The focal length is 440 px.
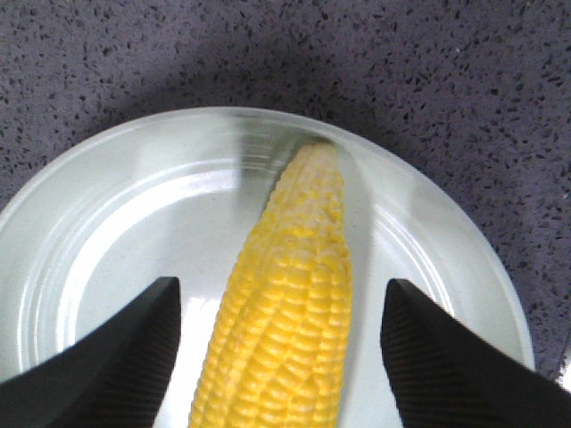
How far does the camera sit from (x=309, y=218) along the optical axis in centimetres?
12.9

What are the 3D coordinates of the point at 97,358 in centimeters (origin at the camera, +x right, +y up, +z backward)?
(-3.3, -2.7, -7.7)

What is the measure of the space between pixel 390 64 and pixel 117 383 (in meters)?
0.126

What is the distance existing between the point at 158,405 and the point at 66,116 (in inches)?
4.43

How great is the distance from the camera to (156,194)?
6.12 inches

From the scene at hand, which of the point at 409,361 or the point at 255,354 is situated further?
the point at 255,354

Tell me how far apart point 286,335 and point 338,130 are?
0.062 m

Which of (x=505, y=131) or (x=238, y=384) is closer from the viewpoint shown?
(x=238, y=384)

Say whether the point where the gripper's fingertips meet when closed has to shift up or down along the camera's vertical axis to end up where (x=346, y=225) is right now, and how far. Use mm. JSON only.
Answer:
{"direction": "up", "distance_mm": 21}

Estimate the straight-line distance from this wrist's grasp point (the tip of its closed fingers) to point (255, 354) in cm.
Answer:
1.9

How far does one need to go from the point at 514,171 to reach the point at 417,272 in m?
0.049

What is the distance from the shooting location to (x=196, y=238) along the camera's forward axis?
161mm

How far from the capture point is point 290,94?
0.508 feet

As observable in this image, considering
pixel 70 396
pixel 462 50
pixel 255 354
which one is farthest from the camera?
pixel 462 50

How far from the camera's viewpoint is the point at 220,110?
13.3 centimetres

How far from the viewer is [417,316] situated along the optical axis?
96 mm

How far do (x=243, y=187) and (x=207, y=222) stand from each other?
0.019 m

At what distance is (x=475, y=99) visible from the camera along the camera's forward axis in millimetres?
152

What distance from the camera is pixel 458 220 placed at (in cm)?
13.3

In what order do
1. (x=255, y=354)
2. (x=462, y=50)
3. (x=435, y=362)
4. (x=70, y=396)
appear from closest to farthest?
1. (x=70, y=396)
2. (x=435, y=362)
3. (x=255, y=354)
4. (x=462, y=50)

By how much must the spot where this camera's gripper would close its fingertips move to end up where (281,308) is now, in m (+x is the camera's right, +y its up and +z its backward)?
(-0.001, -0.001, -0.006)

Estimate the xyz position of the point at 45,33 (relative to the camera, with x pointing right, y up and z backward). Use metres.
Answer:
(-0.086, 0.060, -0.159)

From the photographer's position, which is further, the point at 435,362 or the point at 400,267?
the point at 400,267

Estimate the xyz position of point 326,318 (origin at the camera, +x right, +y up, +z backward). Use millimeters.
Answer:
(12, -35, -130)

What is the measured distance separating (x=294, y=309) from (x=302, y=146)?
50 mm

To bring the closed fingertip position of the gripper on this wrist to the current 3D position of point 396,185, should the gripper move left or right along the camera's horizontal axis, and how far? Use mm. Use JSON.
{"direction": "right", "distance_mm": 34}

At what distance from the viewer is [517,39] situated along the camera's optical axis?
0.148 meters
